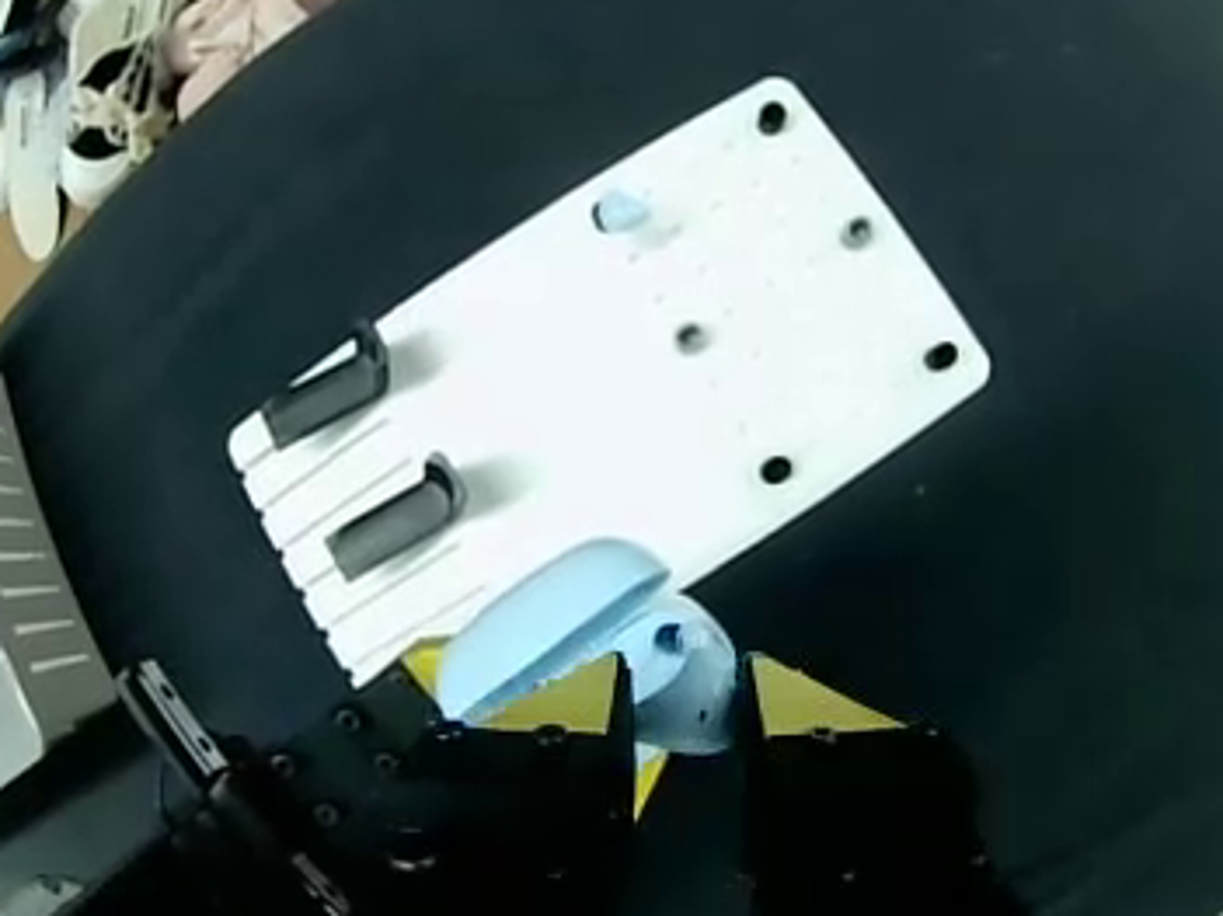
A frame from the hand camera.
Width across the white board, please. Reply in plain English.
I'd put it at 15.8 cm.
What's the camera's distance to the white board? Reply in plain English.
Close to 28.7 cm.
